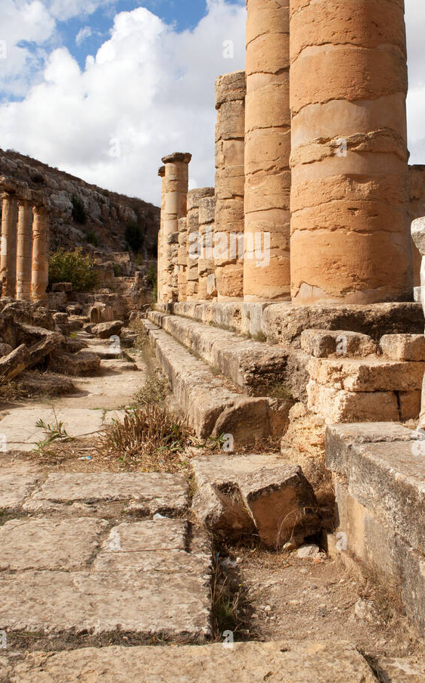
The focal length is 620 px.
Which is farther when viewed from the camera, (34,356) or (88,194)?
(88,194)

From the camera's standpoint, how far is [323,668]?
213 cm

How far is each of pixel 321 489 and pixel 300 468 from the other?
25cm

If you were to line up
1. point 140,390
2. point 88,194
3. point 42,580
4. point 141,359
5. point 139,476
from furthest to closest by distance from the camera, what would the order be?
1. point 88,194
2. point 141,359
3. point 140,390
4. point 139,476
5. point 42,580

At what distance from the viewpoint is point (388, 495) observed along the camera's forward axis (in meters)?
2.65

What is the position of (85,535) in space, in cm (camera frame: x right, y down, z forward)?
(-65, 98, 329)

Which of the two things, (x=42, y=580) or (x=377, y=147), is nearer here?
(x=42, y=580)

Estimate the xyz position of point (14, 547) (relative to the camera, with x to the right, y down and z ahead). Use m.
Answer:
(-0.95, 0.99, 3.13)

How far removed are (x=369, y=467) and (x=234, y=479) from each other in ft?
3.07

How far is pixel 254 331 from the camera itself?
6142 mm

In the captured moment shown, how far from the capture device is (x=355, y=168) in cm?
476

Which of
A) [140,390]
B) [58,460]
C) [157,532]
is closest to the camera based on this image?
[157,532]

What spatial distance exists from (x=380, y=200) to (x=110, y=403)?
13.7 ft

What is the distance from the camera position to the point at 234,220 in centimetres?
1074

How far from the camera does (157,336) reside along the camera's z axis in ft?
38.7

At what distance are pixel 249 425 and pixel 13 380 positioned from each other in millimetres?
4538

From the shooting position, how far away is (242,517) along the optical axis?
3425 mm

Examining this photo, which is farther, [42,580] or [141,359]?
[141,359]

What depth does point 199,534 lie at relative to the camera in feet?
10.9

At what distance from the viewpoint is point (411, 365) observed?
3.89 metres

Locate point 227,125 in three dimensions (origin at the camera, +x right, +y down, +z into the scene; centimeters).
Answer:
(26, -376, 1050)

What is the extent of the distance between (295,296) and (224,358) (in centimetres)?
89

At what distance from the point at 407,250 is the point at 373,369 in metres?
1.56
